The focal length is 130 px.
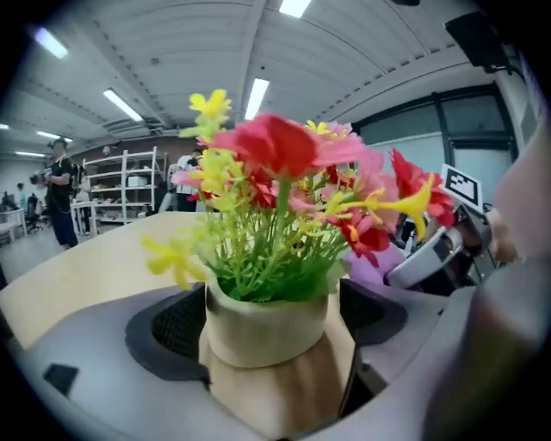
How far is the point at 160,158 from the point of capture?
281.8 cm

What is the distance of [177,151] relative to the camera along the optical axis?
297.6 centimetres
